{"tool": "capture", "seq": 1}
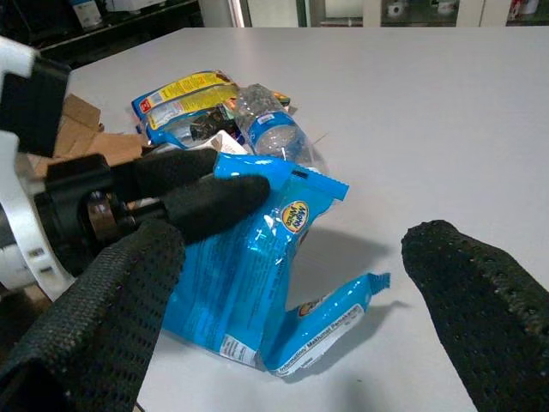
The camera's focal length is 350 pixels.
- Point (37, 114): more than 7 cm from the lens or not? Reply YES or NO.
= YES
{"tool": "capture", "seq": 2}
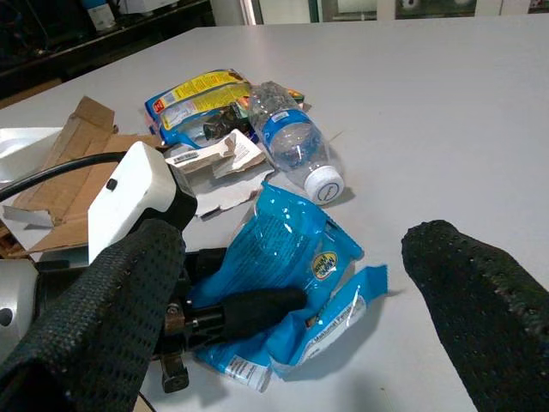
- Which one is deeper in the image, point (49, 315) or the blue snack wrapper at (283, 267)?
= blue snack wrapper at (283, 267)
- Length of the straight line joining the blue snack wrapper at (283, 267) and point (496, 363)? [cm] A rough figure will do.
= 14
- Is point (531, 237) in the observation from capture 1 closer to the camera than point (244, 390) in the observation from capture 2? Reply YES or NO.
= NO
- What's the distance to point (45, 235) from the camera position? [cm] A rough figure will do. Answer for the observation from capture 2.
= 33
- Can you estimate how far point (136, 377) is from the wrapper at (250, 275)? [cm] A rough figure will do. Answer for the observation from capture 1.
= 12
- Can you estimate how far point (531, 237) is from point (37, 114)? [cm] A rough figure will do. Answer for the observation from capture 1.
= 28
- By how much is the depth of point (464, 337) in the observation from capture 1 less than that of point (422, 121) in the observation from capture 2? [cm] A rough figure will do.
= 28
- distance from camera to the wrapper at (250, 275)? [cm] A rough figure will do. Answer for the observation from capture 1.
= 19
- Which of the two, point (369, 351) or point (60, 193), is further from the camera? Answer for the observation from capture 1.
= point (369, 351)
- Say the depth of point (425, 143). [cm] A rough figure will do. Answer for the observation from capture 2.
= 32
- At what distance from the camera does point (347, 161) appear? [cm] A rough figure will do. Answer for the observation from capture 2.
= 33
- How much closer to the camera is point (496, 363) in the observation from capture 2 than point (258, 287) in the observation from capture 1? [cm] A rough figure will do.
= 12
